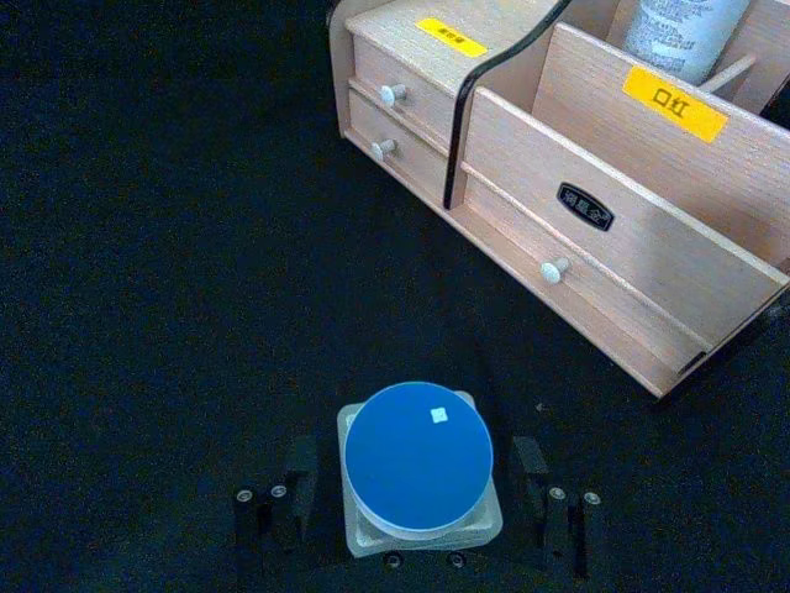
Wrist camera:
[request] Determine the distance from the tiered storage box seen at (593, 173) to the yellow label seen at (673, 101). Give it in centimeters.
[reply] 5.8 centimeters.
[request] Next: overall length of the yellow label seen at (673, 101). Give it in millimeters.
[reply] 51 millimeters.
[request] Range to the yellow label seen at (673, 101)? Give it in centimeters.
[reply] 22.4 centimeters.
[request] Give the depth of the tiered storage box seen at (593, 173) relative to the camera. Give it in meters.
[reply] 0.212 meters.
